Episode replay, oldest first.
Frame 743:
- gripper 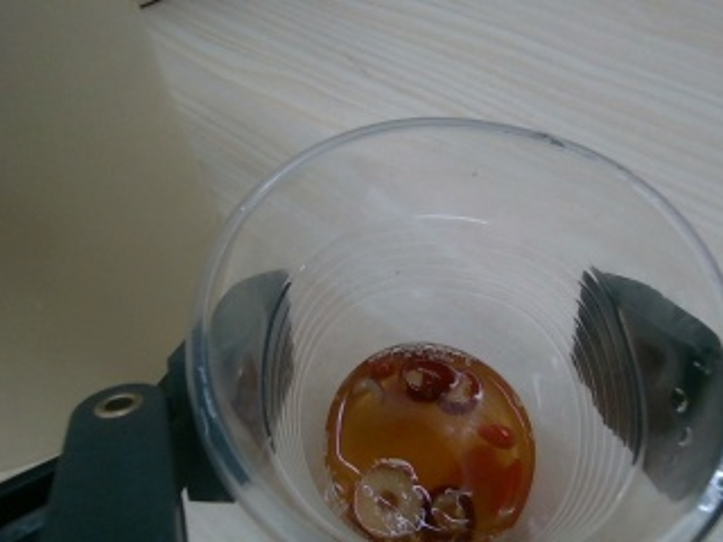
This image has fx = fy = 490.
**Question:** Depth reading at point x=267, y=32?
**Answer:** roughly 0.265 m

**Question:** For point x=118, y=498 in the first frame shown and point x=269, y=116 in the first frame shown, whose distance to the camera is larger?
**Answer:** point x=269, y=116 in the first frame shown

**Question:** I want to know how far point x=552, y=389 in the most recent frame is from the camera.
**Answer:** roughly 0.123 m

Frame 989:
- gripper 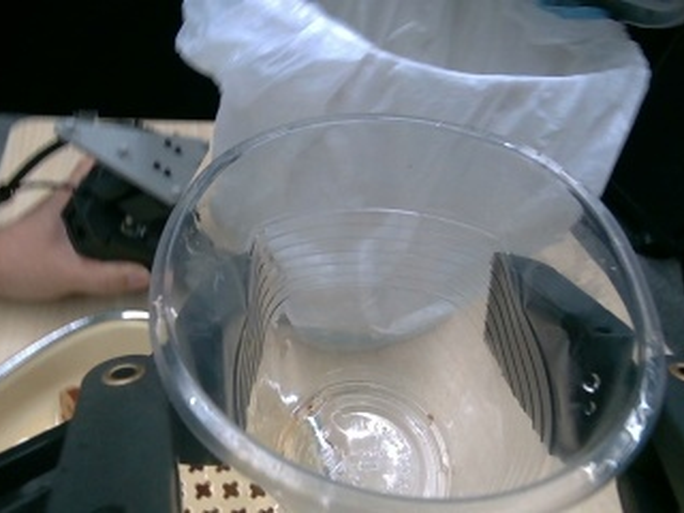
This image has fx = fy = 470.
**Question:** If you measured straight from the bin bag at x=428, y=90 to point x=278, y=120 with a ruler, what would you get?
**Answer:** roughly 0.072 m

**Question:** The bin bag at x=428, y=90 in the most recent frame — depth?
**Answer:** roughly 0.192 m

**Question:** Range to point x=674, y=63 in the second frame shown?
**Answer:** roughly 1.396 m

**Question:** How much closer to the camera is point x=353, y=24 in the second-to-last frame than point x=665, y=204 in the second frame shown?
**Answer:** 1.270 m

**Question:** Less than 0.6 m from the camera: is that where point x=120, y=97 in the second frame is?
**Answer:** no

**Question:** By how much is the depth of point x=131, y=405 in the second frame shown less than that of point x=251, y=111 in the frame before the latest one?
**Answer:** 0.168 m

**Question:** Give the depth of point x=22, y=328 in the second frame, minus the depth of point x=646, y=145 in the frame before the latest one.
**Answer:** 0.120 m

